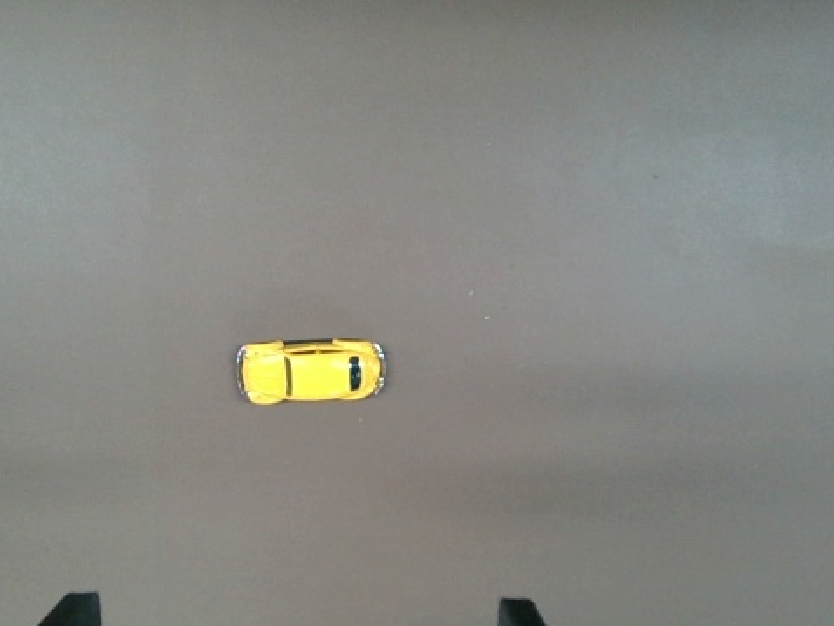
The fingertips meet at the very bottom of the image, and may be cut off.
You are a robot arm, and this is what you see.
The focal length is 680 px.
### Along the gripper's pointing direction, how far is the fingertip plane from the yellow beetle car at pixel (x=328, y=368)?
338 mm

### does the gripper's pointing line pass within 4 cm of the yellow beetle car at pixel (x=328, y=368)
yep

